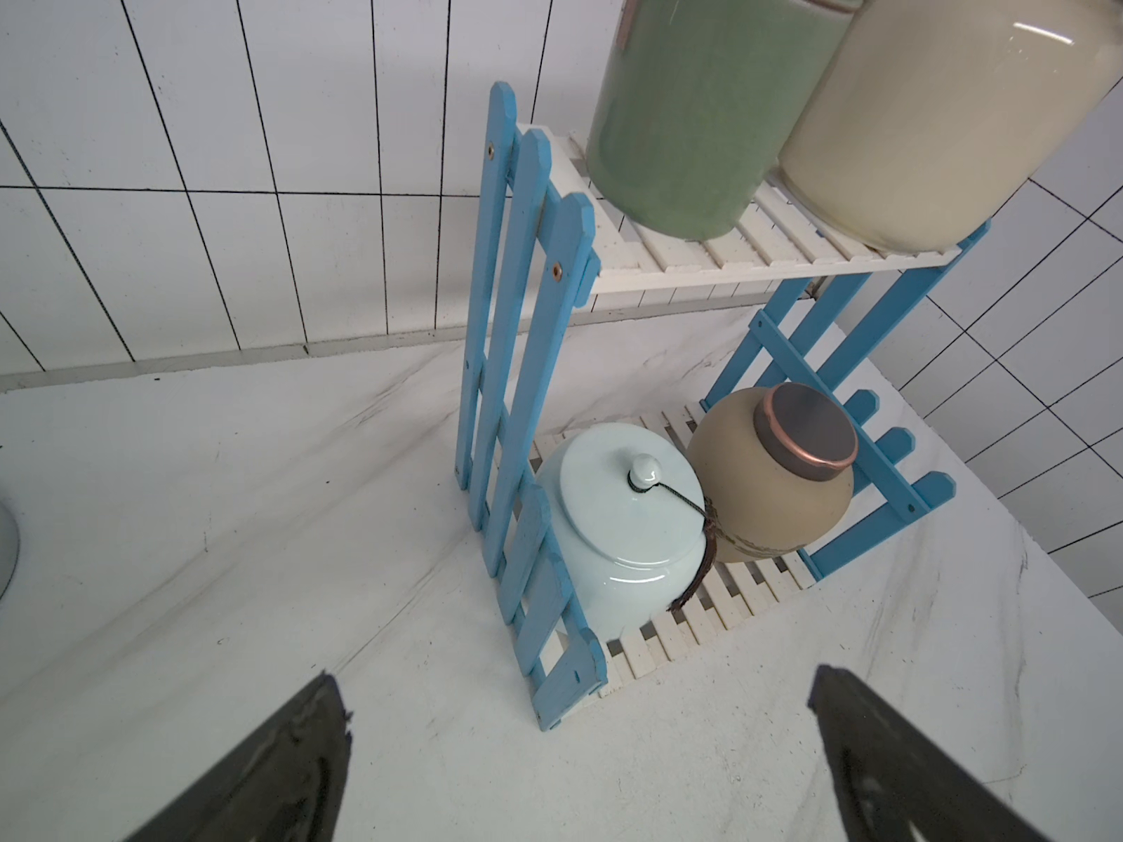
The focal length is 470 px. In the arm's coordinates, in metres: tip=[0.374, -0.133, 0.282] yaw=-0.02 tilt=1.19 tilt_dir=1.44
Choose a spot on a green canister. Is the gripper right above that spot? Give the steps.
Green canister: pixel (713, 71)
Where the gripper would land: (448, 799)
Gap right in the image ≈ 0.030 m
Gap up in the image ≈ 0.163 m
Image right, in the arm's axes = (cos(yaw), sin(yaw)) = (cos(-0.02), sin(-0.02)) = (1.000, -0.020)
Image up, in the arm's axes = (-sin(yaw), cos(yaw)) = (0.020, 1.000)
Move = gap right * image right + gap up * image up = 0.030 * (1.000, -0.020) + 0.163 * (0.020, 1.000) = (0.033, 0.162) m
New position = tip + move = (0.374, -0.133) + (0.033, 0.162) = (0.407, 0.029) m
Length of the move = sqrt(0.033^2 + 0.162^2) = 0.165 m
Lined up (within 0.02 m)? 0.165 >= 0.02, so no
